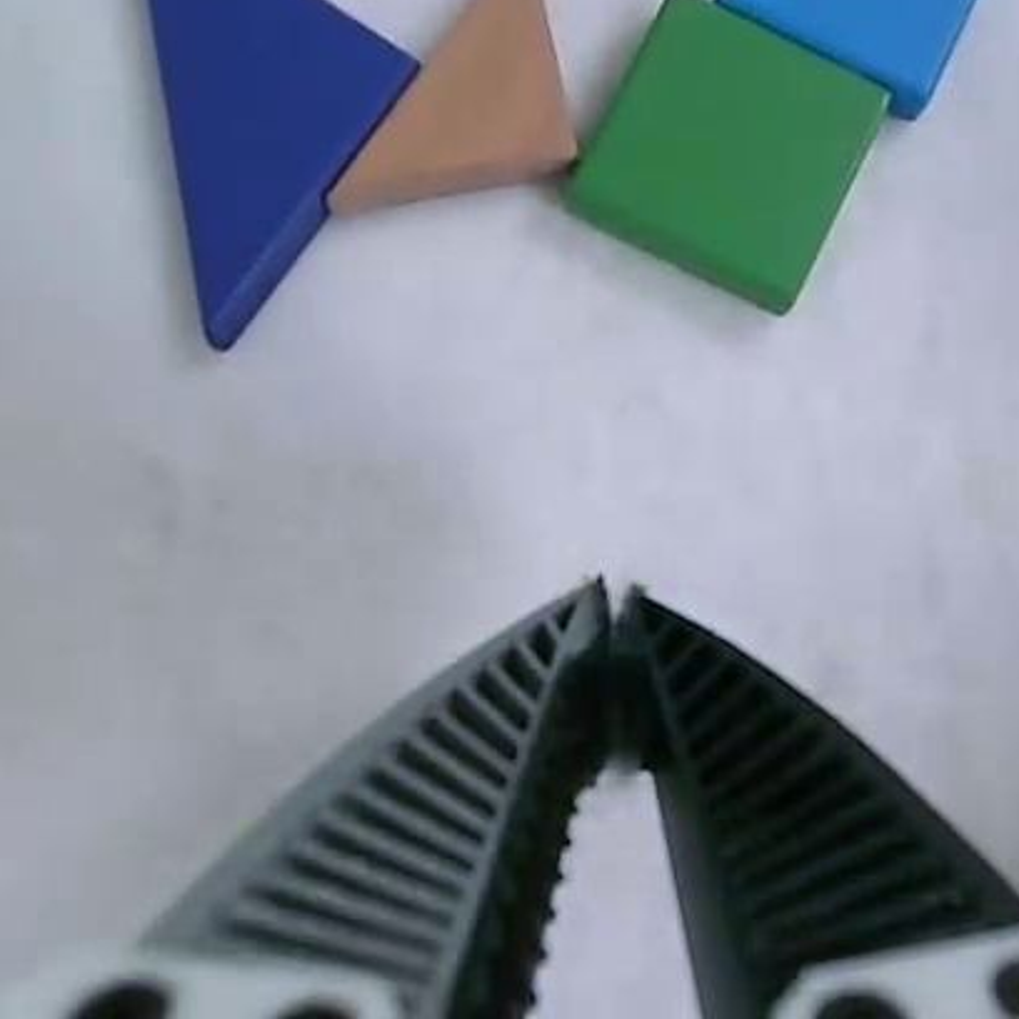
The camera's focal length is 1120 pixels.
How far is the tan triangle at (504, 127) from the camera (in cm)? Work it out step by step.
Actual span ≈ 2.5 cm
Edge pixels: (421, 67), (560, 168)
Apparent span = √((560 - 421)² + (168 - 67)²) = 172 px
Distance = focal length · actual span / apparent span = 1120 · 2.5 / 172 = 16.3 cm
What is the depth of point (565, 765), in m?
0.107
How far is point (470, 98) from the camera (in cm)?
16.5
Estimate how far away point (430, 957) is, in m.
0.081
